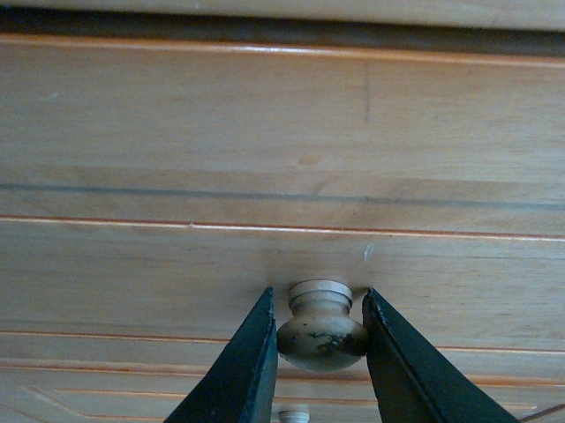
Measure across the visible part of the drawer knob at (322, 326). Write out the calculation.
Real span ≈ 2.3 cm
Opposite edges: (322, 279), (322, 370)
Span in pixels = 370 - 279 = 91 px
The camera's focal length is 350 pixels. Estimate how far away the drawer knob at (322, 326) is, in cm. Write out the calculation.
Depth = focal length * real span / span in pixels = 350 * 2.3 / 91 = 8.8 cm
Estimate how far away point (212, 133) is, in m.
0.062
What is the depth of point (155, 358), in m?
0.150
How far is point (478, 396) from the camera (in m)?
0.061
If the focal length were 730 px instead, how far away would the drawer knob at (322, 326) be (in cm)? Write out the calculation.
Depth = focal length * real span / span in pixels = 730 * 2.3 / 91 = 18.5 cm
